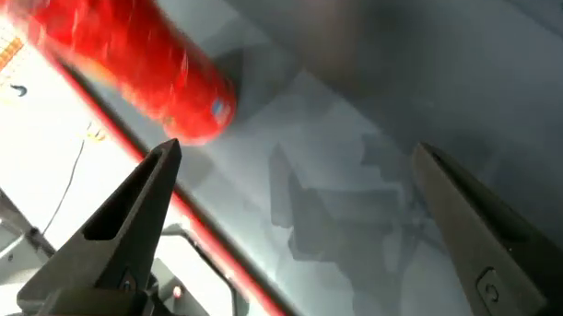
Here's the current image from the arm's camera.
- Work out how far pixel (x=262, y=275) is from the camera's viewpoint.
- 0.234 m
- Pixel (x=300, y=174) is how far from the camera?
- 0.250 m
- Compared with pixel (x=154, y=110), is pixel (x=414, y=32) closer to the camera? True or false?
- false
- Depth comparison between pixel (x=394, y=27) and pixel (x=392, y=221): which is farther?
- pixel (x=394, y=27)
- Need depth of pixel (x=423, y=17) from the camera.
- 0.278 m
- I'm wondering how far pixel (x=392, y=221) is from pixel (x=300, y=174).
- 0.081 m
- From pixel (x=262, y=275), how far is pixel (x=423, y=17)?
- 0.268 m
